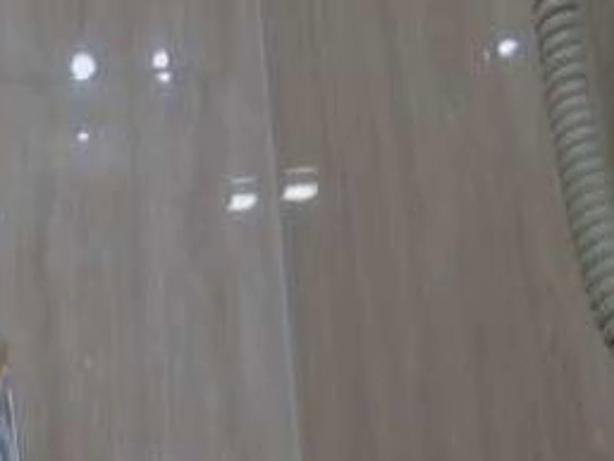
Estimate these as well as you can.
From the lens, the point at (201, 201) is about 993 mm away.
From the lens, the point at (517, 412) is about 457 mm away.
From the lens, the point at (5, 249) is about 918 mm away.
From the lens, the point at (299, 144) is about 910 mm away.
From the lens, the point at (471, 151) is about 507 mm away.
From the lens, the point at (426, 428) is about 579 mm away.
